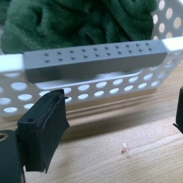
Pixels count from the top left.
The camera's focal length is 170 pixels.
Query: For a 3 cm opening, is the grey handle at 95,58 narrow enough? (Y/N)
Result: Y.
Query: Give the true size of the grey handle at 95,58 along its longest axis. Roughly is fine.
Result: 8 cm.
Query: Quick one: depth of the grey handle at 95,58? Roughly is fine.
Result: 9 cm.
